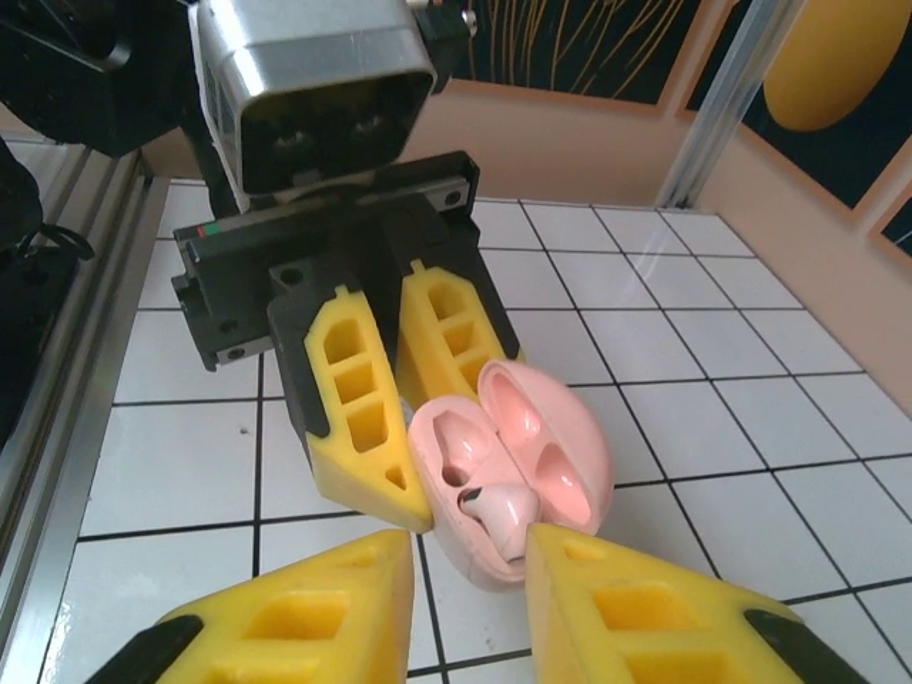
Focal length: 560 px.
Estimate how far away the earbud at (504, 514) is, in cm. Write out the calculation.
True size ≈ 1.4 cm
Edges: (486, 530), (533, 490)
Apparent size = √((533 − 486)² + (530 − 490)²) = 62 px
Distance from the camera = focal length × true size ÷ apparent size = 560 × 1.4 ÷ 62 = 12.6 cm
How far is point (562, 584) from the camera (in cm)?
6.9
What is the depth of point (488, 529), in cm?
12.6
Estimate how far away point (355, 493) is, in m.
0.145
